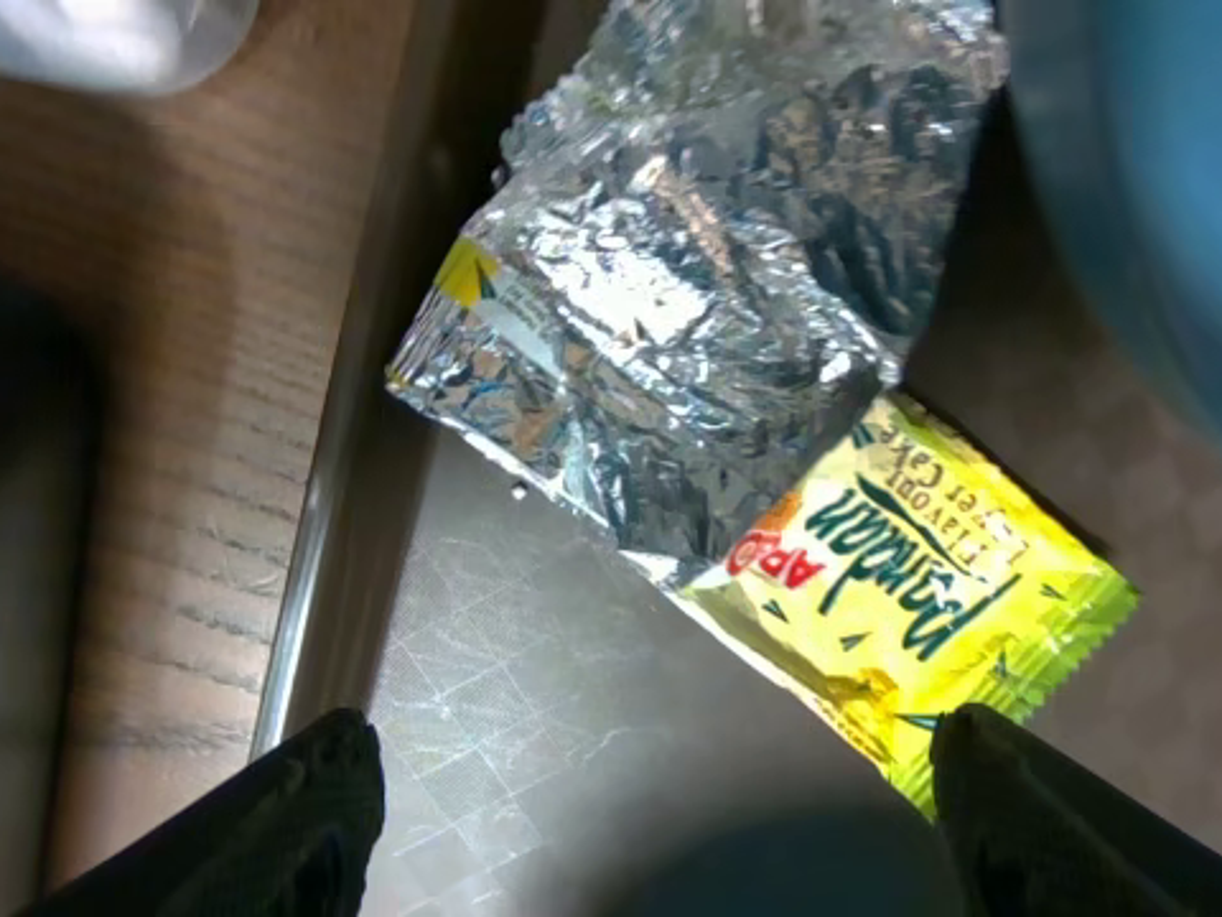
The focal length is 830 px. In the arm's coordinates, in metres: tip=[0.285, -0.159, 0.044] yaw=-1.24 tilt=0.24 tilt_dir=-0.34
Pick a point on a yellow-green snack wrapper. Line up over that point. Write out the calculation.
Yellow-green snack wrapper: at (925, 599)
Where the gripper would land: (601, 574)
Error right in the image ≈ 0.059 m
Error up in the image ≈ -0.007 m
Image right, in the arm's axes = (cos(yaw), sin(yaw)) = (cos(-1.24), sin(-1.24)) = (0.325, -0.946)
Image up, in the arm's axes = (-sin(yaw), cos(yaw)) = (0.946, 0.325)
Move = error right · image right + error up · image up = 0.059 · (0.325, -0.946) + (-0.007) · (0.946, 0.325) = (0.013, -0.058) m
Goal = tip + move = (0.285, -0.159) + (0.013, -0.058) = (0.298, -0.217) m
Distance to move = √(0.013² + (-0.058)²) = 0.059 m
Lined up to begin with (within 0.02 m)? 0.059 ≥ 0.02, so no
